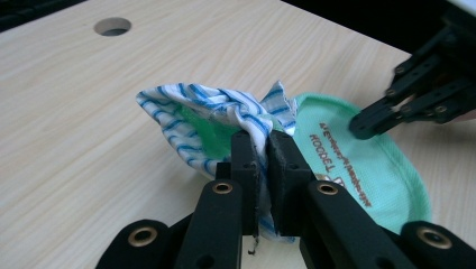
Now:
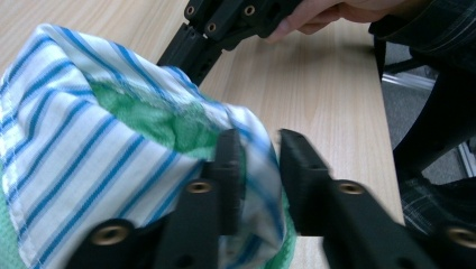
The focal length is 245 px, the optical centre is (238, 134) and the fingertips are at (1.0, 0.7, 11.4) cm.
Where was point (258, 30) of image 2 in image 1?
[440, 120]
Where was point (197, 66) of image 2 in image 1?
[384, 127]
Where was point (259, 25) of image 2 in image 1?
[443, 117]
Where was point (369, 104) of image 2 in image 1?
out of view
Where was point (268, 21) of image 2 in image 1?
[449, 116]
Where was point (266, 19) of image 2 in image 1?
[448, 115]
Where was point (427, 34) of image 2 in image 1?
out of view
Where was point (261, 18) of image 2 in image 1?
[446, 114]
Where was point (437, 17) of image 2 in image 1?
out of view
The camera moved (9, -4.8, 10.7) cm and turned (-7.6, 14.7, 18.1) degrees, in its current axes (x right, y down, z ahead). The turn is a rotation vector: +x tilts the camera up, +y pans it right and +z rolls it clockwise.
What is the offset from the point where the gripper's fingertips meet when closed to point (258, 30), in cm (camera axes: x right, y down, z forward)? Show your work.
Match in image 1: (440, 120)
Lens distortion: small
Corrected for the turn = (440, 120) rotated by (7.6, -14.7, -18.1) degrees = (340, 46)
Disparity in x = 340 − 258 = 82 px
Pixels from centre = 340 − 238 = 102 px
Depth = (focal length × move right − pixels from centre × move ahead) / disparity = (245 × 9 − 102 × 10.7) / 82 = (2205 − 1091.4) / 82 = 1113.6 / 82 = 13.6 cm
Right of the camera = (x − centre x) × depth / focal length = (258 − 238) × 13.6 / 245 = 1.1 cm
Down from the camera = (y − centre y) × depth / focal length = (30 − 134) × 13.6 / 245 = -5.8 cm
From the fingertips = (right, down, depth) − fingertips = (1.1, -5.8, 13.6) − (1.0, 0.7, 11.4) = (0.1, -6.5, 2.2) cm
Between the fingers? no
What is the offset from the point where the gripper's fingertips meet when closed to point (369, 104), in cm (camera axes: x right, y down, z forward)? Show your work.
Match in image 1: out of view, so can't triangulate
Depth by eye ≈ 21.2 cm
Right of the camera ≈ 11.5 cm
Down from the camera ≈ -2.6 cm
From the fingertips = (right, down, depth) − fingertips = (11.5, -2.6, 21.2) − (1.0, 0.7, 11.4) = (10.5, -3.3, 9.8) cm
Between the fingers? no
